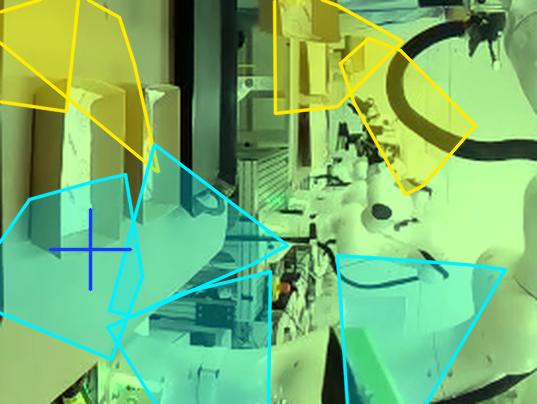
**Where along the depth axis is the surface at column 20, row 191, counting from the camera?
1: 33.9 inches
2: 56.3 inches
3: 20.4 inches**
3: 20.4 inches

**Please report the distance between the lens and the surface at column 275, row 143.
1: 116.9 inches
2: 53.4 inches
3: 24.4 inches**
1: 116.9 inches

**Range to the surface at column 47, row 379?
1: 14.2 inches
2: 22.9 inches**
2: 22.9 inches

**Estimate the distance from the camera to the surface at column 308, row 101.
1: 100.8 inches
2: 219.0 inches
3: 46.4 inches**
1: 100.8 inches

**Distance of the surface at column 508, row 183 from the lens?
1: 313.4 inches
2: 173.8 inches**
2: 173.8 inches

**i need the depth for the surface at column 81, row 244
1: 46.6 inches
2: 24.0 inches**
2: 24.0 inches

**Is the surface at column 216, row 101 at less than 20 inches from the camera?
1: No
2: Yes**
1: No

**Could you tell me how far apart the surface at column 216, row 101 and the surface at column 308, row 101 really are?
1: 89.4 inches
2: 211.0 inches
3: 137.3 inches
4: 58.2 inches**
4: 58.2 inches

